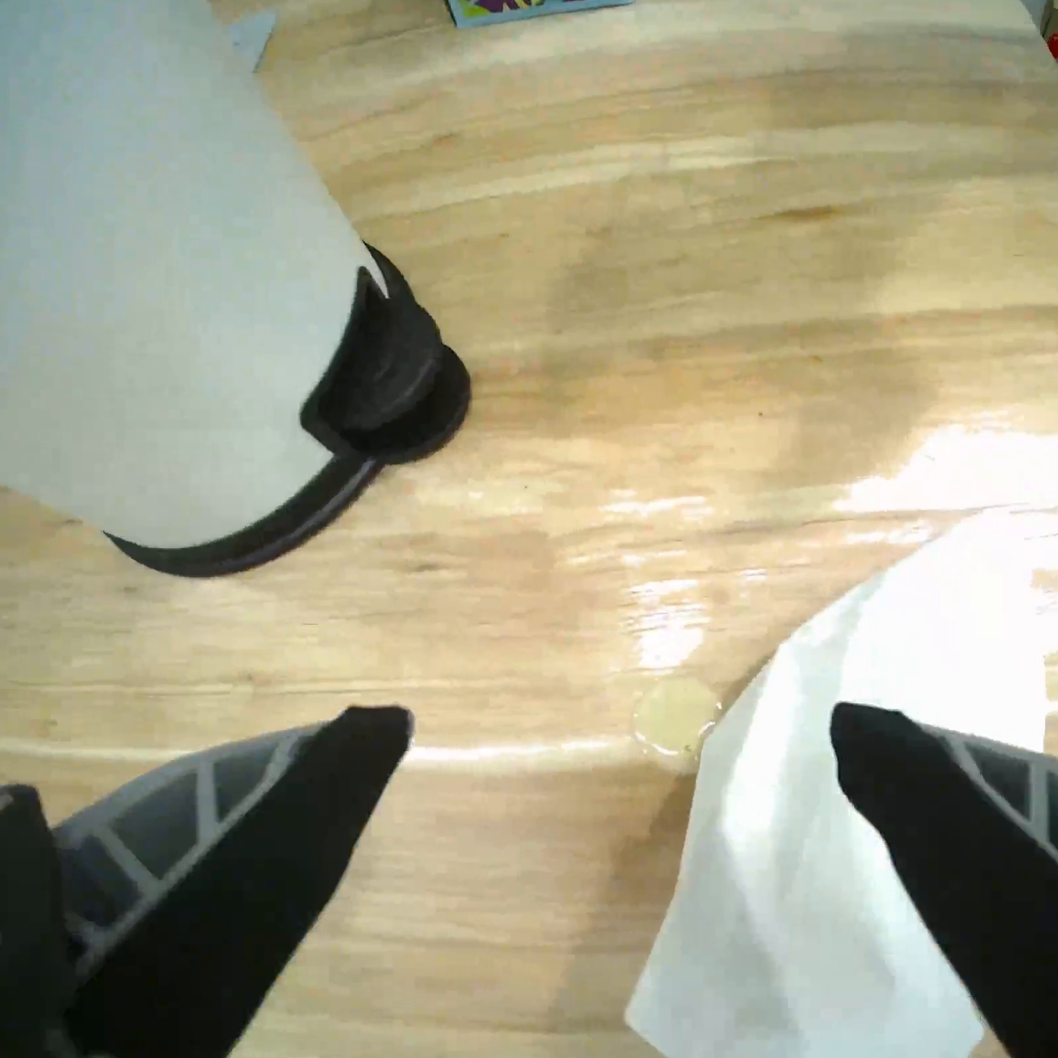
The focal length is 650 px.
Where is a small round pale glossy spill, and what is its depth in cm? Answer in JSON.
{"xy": [678, 711], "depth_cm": 22.6}
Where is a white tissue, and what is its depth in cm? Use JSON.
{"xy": [809, 1006], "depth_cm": 17.6}
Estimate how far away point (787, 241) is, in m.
0.283
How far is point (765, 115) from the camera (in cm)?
31.0
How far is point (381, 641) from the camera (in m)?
0.247
